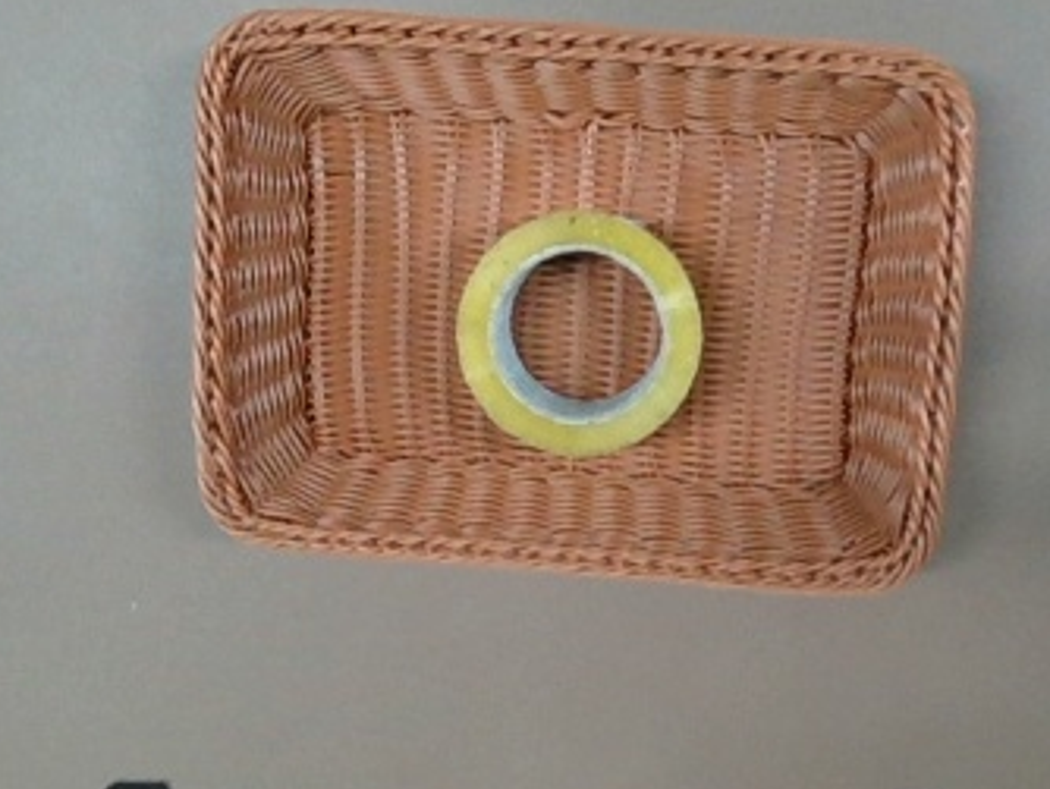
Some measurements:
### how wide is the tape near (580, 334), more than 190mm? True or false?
False

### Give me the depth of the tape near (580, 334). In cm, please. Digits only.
60.7

